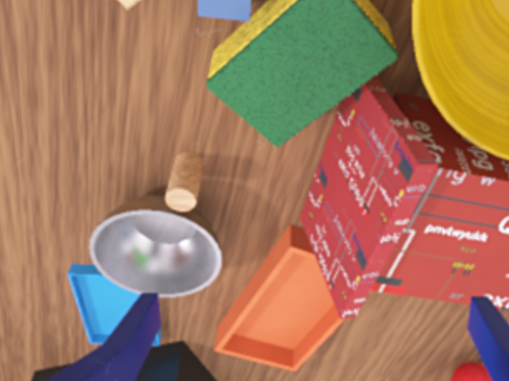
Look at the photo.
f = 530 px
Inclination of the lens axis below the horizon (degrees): 48°
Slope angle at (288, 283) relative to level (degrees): 0°
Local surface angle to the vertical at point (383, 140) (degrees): 16°
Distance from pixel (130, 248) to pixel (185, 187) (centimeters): 9.9 centimetres
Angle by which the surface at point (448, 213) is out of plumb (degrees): 90°
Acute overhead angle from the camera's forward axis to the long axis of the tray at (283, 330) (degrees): 21°
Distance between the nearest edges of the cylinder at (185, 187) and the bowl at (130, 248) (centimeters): 0.4 centimetres
